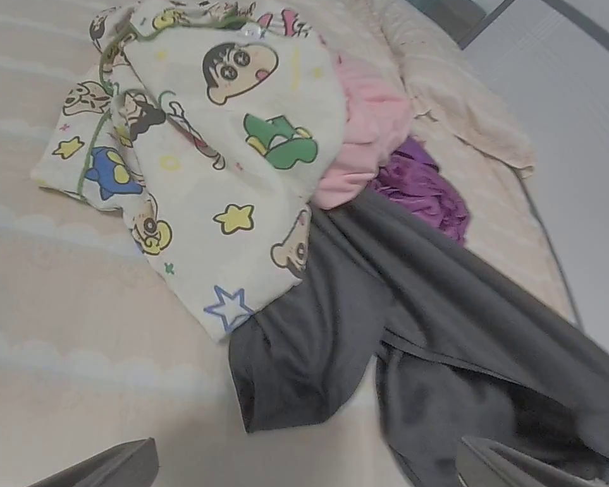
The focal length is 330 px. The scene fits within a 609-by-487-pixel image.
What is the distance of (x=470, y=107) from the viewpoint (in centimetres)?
63.4

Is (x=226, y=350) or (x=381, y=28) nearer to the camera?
(x=226, y=350)

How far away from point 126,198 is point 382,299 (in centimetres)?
18.2

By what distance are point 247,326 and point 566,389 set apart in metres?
0.21

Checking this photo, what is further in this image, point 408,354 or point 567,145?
point 567,145

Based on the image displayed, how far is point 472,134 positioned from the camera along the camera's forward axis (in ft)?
2.21

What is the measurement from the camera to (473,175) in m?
0.60

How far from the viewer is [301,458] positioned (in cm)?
17.9

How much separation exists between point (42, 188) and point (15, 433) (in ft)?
0.50

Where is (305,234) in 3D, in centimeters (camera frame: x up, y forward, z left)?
(0.6, 20.6, -0.1)

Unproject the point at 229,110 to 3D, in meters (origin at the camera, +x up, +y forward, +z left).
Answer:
(0.086, 0.203, 0.048)

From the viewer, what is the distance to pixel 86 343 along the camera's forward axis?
0.15m

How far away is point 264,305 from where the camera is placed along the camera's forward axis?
0.19 m

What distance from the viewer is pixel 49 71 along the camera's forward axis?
0.753 feet

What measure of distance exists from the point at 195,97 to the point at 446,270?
0.20 meters

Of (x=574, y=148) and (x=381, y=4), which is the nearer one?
(x=574, y=148)

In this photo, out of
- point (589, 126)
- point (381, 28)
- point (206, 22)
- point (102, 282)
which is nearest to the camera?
point (102, 282)

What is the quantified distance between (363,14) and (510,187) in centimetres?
60.0

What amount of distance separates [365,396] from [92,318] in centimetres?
19.4

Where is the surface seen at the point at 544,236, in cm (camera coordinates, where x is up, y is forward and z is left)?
(2.8, 63.7, -53.5)

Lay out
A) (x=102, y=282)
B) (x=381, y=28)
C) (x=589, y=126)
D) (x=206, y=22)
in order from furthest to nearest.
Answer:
(x=381, y=28), (x=589, y=126), (x=206, y=22), (x=102, y=282)

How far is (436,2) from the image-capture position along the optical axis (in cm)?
116.5

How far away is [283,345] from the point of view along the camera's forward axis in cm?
19.2
